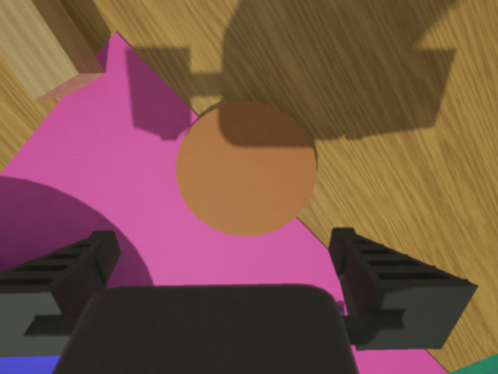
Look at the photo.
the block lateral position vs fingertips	9 cm to the left
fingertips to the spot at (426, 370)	25 cm
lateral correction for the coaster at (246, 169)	1 cm to the right
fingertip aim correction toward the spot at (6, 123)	14 cm to the left, then 3 cm up
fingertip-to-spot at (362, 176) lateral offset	9 cm to the right
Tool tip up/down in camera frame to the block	Up
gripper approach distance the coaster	6 cm
